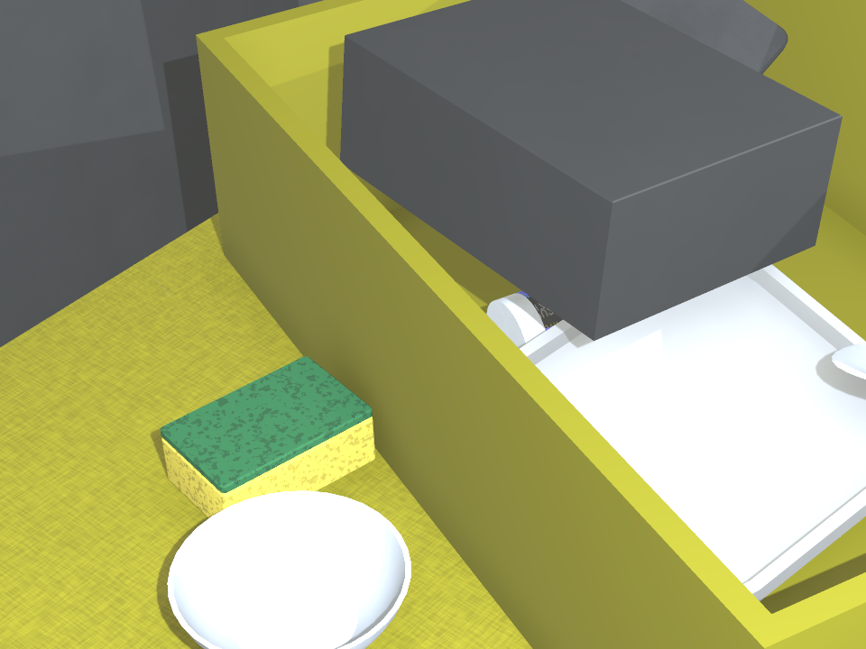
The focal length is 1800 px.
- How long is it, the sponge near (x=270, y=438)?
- 11.6 centimetres
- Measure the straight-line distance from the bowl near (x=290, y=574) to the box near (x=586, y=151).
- 28.3 centimetres
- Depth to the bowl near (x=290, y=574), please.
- 98.8 centimetres
